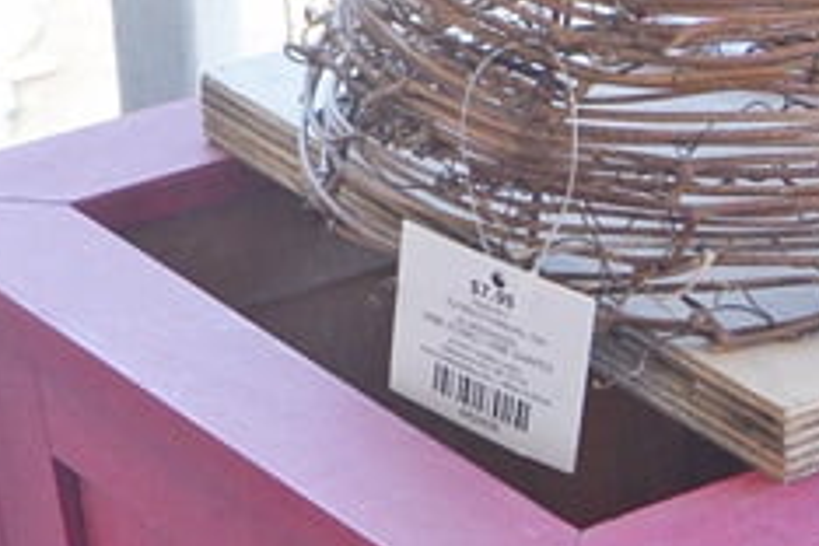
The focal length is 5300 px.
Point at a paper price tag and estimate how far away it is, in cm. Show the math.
Position in the image: (491, 344)
Opposite edges: (404, 225), (575, 460)
Size in pixels = √((575 − 404)² + (460 − 225)²) = 291 px
Physical size ≈ 8.2 cm
Distance from the camera = focal length × physical size / size in pixels = 5300 × 8.2 / 291 = 149.3 cm
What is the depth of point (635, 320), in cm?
149.1
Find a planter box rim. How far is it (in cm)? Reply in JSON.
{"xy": [722, 516], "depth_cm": 144.9}
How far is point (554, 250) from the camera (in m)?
1.495
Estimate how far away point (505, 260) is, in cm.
150.1
